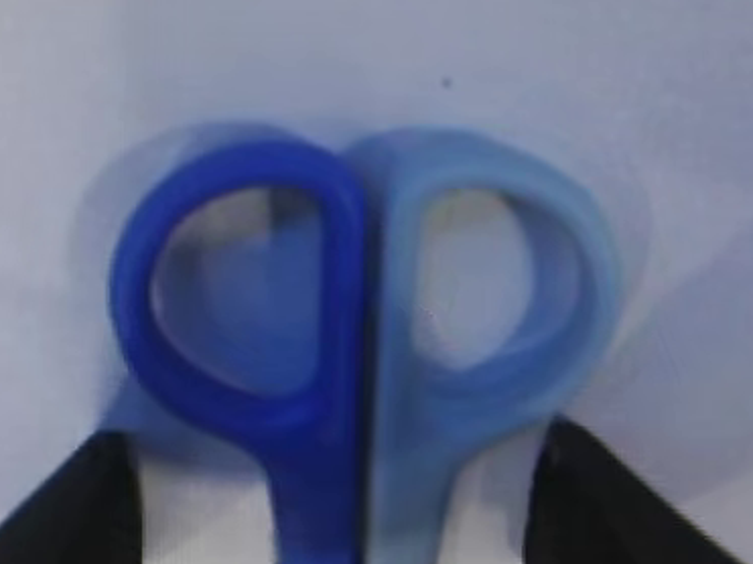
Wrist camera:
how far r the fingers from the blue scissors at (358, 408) 0.5 inches
